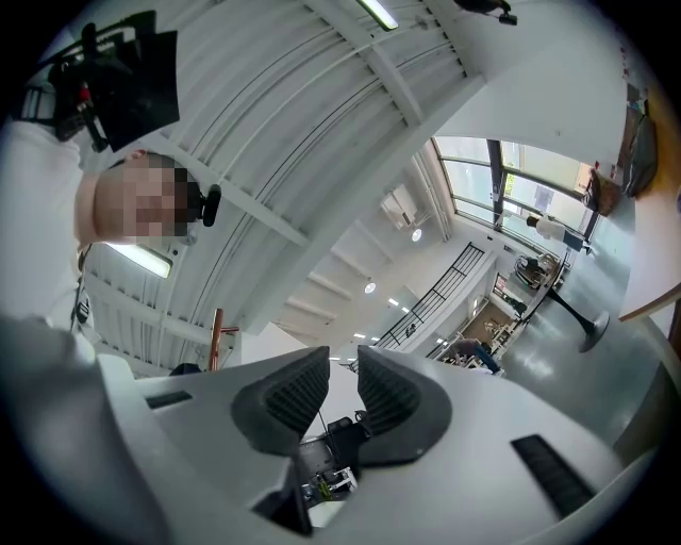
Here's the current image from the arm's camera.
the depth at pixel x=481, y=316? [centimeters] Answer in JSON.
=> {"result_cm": 642.9}
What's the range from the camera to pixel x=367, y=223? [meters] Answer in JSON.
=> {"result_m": 5.420}
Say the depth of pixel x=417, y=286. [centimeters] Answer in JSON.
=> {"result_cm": 685.3}
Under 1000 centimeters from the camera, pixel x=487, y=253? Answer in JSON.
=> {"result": true}
